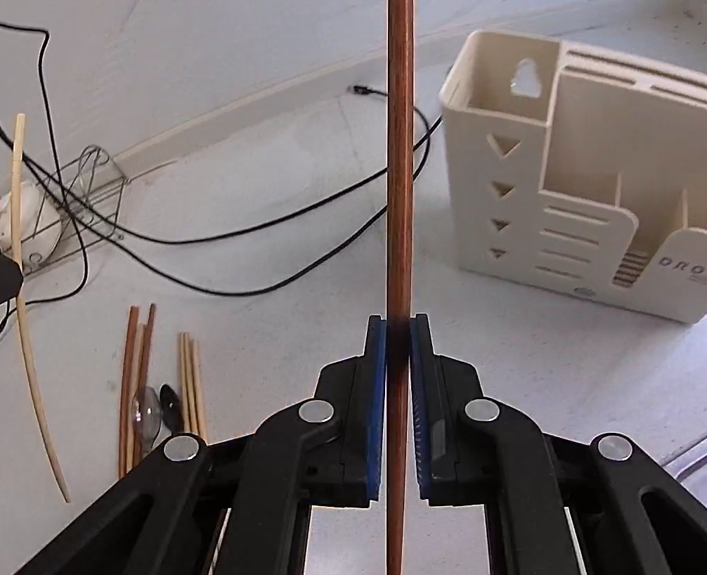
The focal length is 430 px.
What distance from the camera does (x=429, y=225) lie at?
364 mm

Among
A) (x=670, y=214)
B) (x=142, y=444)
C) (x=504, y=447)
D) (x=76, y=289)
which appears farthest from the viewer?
(x=76, y=289)

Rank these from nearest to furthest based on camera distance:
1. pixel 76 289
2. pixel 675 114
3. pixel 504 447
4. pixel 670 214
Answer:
pixel 504 447 → pixel 675 114 → pixel 670 214 → pixel 76 289

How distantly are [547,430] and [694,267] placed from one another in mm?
147

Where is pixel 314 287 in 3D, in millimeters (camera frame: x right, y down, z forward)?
(-33, 1, 368)

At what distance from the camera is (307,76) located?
0.451 metres

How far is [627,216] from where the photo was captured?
0.199m

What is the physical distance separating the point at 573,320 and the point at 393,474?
22.2 centimetres

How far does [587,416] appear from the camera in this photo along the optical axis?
26.5cm

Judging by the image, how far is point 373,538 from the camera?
0.879ft

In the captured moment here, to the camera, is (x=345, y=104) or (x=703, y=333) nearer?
(x=703, y=333)

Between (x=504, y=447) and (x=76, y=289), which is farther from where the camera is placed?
(x=76, y=289)

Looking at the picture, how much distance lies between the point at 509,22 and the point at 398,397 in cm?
48.9

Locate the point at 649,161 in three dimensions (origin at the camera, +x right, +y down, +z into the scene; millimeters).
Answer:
(175, -70, 205)

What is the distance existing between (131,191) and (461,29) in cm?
45.9

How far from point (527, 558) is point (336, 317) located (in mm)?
304

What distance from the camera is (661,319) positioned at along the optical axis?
0.899 feet

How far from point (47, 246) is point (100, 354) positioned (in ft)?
0.611

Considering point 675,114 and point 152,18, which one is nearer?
point 675,114

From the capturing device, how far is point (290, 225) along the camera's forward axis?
15.90 inches

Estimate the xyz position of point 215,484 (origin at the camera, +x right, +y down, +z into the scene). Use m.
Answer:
(-0.026, 0.037, 0.071)

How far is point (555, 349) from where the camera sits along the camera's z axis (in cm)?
29.2

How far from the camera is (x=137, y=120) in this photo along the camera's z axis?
1.470 feet
